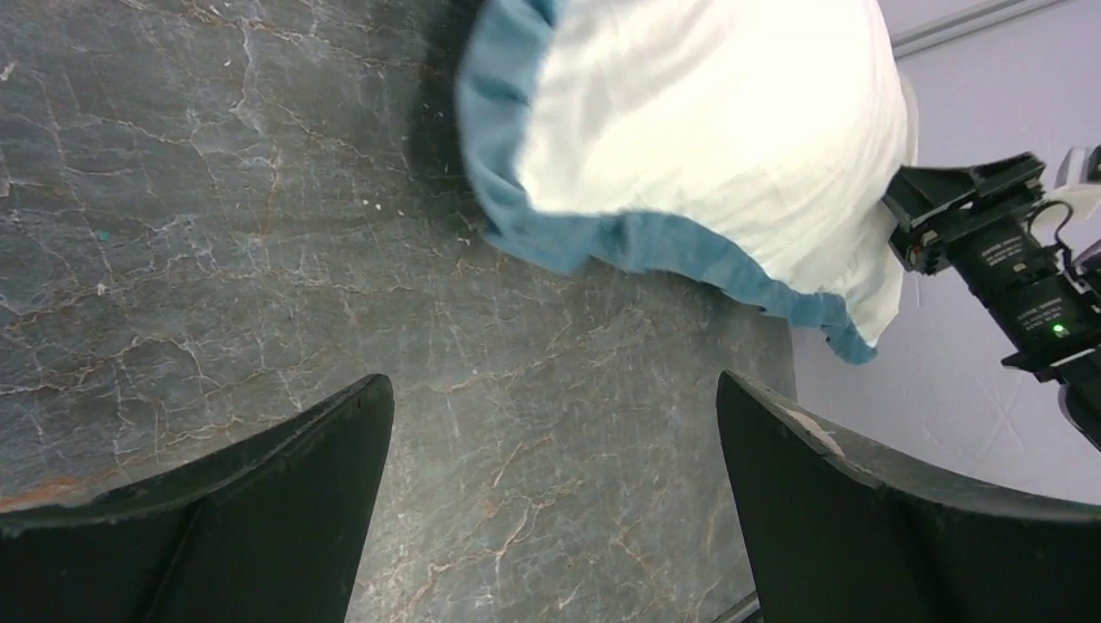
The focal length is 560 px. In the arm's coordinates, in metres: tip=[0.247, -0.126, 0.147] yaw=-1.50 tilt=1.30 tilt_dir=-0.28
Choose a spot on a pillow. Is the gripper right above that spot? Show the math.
Pillow: pixel (682, 126)
Where the gripper would land: (295, 409)
Error right in the picture ≈ 0.134 m
Error up in the picture ≈ 0.152 m
Picture right, in the arm's axes = (cos(yaw), sin(yaw)) = (cos(-1.50), sin(-1.50)) = (0.071, -0.997)
Picture up, in the arm's axes = (-sin(yaw), cos(yaw)) = (0.997, 0.071)
Move = error right × picture right + error up × picture up = 0.134 × (0.071, -0.997) + 0.152 × (0.997, 0.071) = (0.161, -0.123) m
Goal = tip + move = (0.247, -0.126) + (0.161, -0.123) = (0.408, -0.249) m
Length of the move = √(0.161² + (-0.123)²) = 0.203 m
Lined up (within 0.02 m)? 0.203 ≥ 0.02, so no
